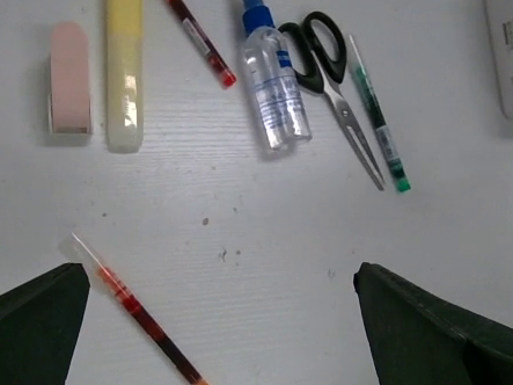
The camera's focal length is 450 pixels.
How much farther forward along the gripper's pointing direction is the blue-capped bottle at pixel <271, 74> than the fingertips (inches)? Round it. Looks like 8in.
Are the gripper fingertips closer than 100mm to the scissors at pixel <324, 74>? No.
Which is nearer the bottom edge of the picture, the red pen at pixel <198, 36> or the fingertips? The fingertips are nearer the bottom of the picture than the red pen at pixel <198, 36>.
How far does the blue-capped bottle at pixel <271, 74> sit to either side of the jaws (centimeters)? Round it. Close to 3cm right.
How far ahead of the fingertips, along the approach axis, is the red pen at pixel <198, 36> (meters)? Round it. About 0.24m, forward only.
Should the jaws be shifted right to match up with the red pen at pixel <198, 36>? No.
